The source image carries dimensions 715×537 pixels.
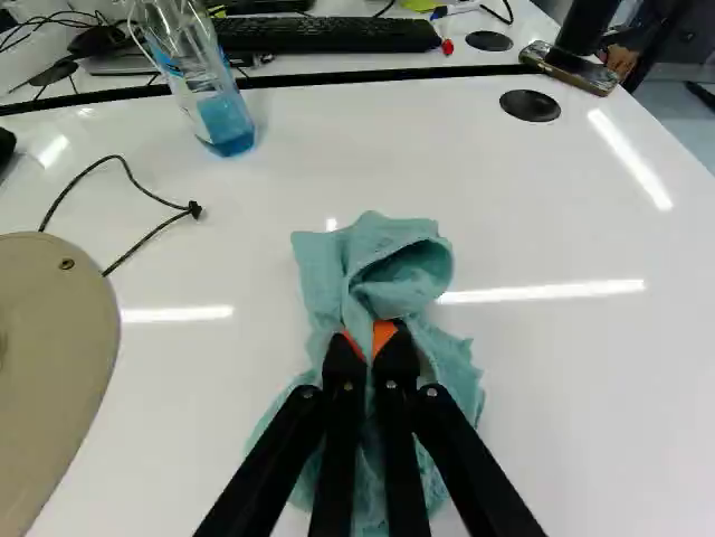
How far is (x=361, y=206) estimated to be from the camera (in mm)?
301

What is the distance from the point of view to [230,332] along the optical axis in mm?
226

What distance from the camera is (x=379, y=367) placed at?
137 millimetres

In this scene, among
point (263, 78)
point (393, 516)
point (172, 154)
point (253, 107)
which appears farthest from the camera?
point (263, 78)

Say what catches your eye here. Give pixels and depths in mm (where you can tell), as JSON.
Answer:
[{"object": "white tabletop", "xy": [604, 370], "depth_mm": 211}, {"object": "keyboard", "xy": [335, 36], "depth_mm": 464}, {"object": "sun hat", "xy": [49, 359]}, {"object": "green towel", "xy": [385, 289]}, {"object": "bottle", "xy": [219, 105], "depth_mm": 298}]

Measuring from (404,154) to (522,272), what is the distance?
0.20 m

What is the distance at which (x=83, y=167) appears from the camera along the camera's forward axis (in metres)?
0.33

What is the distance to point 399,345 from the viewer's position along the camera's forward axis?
5.87 inches

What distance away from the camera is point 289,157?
34.3cm

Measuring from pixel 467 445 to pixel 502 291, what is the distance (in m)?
0.18

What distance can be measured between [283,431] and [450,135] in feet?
1.29

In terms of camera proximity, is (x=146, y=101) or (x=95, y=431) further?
(x=146, y=101)

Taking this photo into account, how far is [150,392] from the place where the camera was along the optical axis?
0.661 ft

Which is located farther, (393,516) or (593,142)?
(593,142)

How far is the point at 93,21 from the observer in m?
0.46

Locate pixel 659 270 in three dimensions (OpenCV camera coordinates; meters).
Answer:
(0.290, -0.008, 0.259)

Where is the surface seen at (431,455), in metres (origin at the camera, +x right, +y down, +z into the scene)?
(0.029, 0.080, 0.119)

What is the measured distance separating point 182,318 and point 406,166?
29.3 cm
